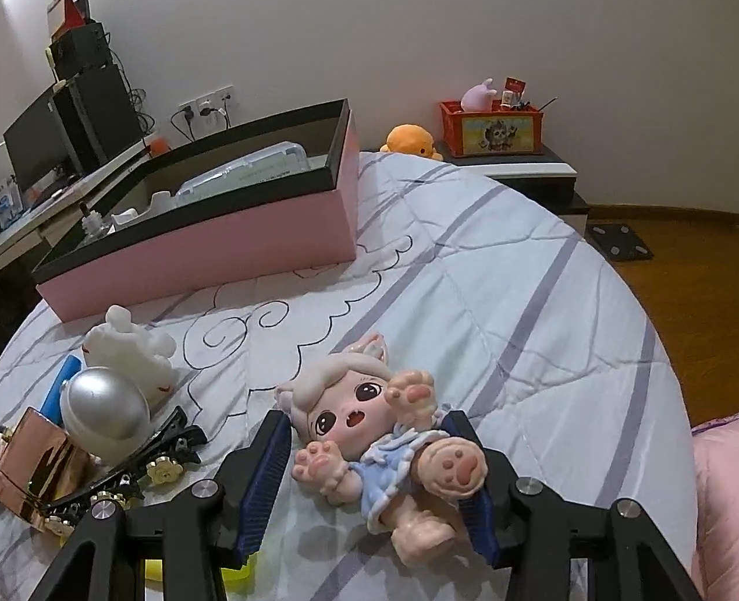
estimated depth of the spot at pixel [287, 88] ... 43.8 inches
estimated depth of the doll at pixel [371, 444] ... 3.6 inches
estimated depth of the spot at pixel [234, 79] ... 42.0 inches
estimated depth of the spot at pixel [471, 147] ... 41.8 inches
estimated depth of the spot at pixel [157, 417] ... 5.7 inches
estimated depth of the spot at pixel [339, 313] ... 6.8 inches
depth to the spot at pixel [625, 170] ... 49.6 inches
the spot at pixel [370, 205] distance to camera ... 9.9 inches
